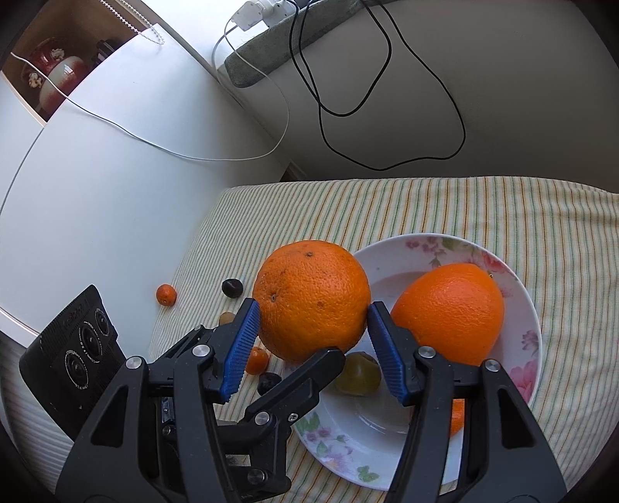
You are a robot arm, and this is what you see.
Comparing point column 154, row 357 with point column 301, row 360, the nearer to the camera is point column 301, row 360.
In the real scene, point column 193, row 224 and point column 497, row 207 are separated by 46.3 cm, point to point.
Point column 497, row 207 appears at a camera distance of 15.2 cm.
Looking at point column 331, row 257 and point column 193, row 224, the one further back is point column 193, row 224.
